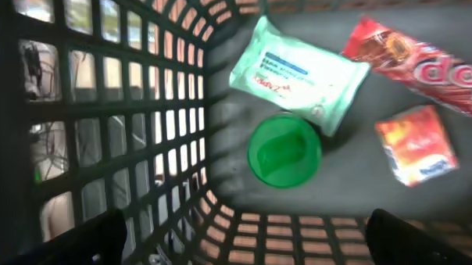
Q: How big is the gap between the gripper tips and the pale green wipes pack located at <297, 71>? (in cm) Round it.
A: 21 centimetres
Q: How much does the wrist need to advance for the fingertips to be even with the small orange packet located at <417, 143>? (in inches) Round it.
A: 6 inches
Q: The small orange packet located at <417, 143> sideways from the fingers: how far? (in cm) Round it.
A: right 18 centimetres
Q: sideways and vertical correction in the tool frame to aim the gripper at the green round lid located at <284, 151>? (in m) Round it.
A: right 0.04 metres / down 0.04 metres
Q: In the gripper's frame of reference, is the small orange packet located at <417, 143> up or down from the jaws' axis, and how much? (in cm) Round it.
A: down 5 centimetres
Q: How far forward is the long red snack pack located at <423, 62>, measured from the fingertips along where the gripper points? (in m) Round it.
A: 0.20 metres
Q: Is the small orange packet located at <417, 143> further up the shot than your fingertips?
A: yes
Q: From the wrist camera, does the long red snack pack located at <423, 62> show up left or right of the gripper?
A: right
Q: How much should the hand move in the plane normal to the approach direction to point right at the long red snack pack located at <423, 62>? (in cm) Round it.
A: right 19 centimetres / up 2 centimetres
